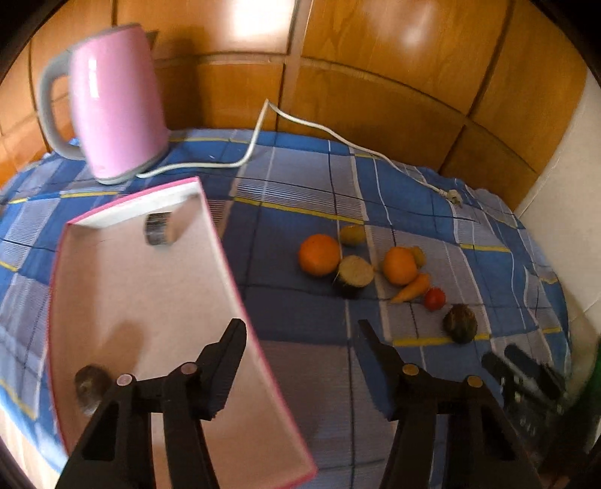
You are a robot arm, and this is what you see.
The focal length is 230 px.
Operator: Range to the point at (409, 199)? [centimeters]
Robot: 32.8
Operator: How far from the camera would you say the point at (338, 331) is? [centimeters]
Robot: 19.3
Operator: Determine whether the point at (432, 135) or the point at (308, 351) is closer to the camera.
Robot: point at (308, 351)
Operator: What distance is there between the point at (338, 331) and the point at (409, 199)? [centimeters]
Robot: 25.2
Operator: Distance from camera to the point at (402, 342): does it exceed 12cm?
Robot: yes
